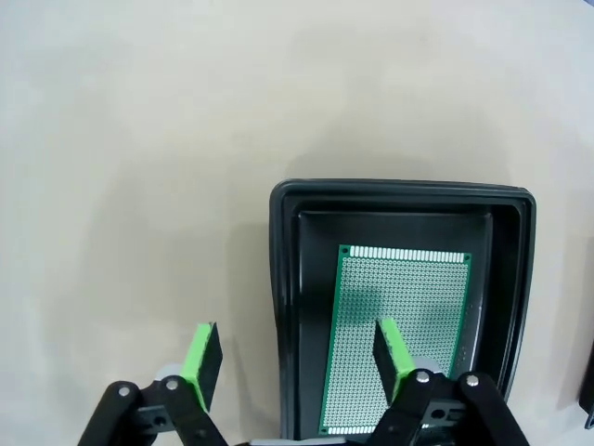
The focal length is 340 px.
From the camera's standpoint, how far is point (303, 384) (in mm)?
179

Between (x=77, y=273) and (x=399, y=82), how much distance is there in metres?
0.218

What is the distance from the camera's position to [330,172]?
0.173 meters

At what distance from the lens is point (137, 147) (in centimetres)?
16.6

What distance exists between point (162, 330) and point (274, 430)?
0.092 m

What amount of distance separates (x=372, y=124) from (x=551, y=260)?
6.25 inches

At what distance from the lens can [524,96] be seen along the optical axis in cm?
17.8

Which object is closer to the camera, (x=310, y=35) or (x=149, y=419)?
(x=149, y=419)

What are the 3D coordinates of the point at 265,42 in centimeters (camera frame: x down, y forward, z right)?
(-10.3, 16.7, -1.8)

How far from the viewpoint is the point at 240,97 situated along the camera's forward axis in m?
0.168

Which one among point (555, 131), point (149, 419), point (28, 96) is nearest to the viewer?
point (149, 419)

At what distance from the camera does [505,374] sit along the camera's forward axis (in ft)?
0.514

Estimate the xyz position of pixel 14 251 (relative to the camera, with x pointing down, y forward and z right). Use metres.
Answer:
(0.016, 0.163, -0.186)

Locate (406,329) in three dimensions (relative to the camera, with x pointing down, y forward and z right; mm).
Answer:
(58, 180, 63)

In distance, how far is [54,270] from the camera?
0.545ft

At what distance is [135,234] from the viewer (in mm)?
169

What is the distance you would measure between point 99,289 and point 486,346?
23.5 cm

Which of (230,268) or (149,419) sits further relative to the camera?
(230,268)

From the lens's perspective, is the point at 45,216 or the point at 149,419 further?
the point at 45,216

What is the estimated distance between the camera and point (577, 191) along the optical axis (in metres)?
0.184

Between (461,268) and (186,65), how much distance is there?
196mm

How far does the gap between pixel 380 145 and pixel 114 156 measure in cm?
14.8

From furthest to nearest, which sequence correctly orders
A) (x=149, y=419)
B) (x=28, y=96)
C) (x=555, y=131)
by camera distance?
(x=555, y=131), (x=28, y=96), (x=149, y=419)
